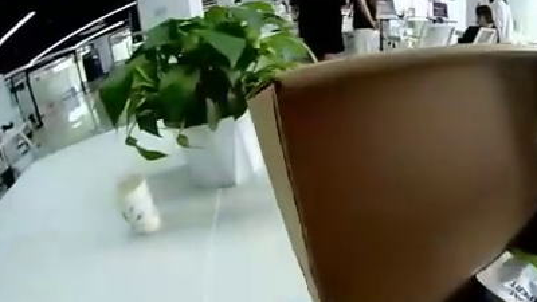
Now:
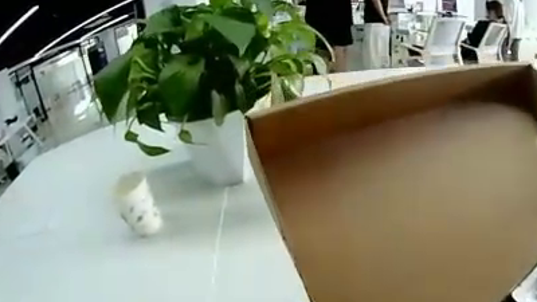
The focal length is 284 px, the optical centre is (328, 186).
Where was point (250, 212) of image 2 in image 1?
[243, 211]
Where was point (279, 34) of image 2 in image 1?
[269, 45]
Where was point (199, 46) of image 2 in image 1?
[194, 57]
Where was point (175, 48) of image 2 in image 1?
[172, 59]
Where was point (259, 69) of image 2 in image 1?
[250, 78]
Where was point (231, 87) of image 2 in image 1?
[224, 96]
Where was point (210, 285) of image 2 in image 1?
[204, 276]
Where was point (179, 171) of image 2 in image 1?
[176, 174]
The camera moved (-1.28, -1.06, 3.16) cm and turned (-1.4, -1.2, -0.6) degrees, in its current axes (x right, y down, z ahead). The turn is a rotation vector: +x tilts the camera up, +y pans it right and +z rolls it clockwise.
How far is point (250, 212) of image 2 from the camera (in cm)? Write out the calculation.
In image 1: (243, 211)
Lens distortion: small
Corrected for the turn = (243, 211) rotated by (1.4, 1.2, 0.6) degrees = (249, 203)
Parallax in y = 203 - 212 = -9 px, too small to triangulate
Estimated depth ~ 39.1 cm
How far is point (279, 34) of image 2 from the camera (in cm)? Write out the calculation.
In image 1: (269, 45)
Lens distortion: too large to triangulate
Estimated depth ~ 39.1 cm
